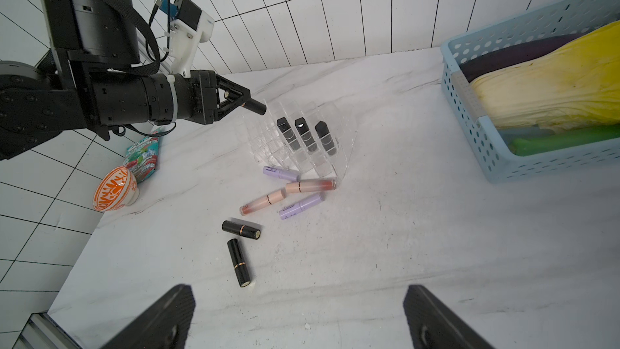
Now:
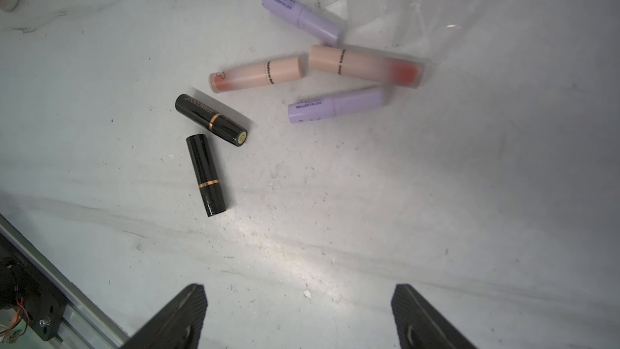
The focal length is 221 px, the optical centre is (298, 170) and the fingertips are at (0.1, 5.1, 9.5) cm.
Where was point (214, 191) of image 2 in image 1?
[242, 269]
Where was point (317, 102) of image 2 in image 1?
[292, 206]
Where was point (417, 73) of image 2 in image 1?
[333, 183]
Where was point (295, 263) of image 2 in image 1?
[296, 305]
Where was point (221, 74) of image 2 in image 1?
[245, 205]
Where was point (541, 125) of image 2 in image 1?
[391, 190]
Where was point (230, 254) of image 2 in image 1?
[254, 315]
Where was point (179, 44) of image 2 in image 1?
[223, 199]
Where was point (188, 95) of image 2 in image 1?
[228, 220]
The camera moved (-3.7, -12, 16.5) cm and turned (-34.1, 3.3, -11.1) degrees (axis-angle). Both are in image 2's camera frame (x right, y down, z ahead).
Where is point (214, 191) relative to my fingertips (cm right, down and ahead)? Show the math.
Match in image 1: (242, 269)
Lens distortion: small, but non-square pixels can throw off triangulation
Estimated depth ≈ 22.0 cm
Right of the camera = (x - centre x) · depth / focal length = (214 - 298) · 22.0 / 221 = -8.4 cm
Down from the camera = (y - centre y) · depth / focal length = (191 - 170) · 22.0 / 221 = 2.1 cm
Offset = (right, down, depth) - fingertips = (-8.4, 2.1, 22.0) - (0.1, 5.1, 9.5) = (-8.5, -3.0, 12.5) cm
Would the fingertips close on that exact spot? no
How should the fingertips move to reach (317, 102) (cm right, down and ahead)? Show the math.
Match in image 1: (292, 206)
Lens distortion: small, but non-square pixels can throw off triangulation
Estimated depth ≈ 19.1 cm
Right of the camera ≈ 1.7 cm
Down from the camera ≈ -5.5 cm
Offset = (right, down, depth) - fingertips = (1.7, -5.5, 19.1) - (0.1, 5.1, 9.5) = (1.6, -10.6, 9.6) cm
Would the fingertips close on that exact spot? no
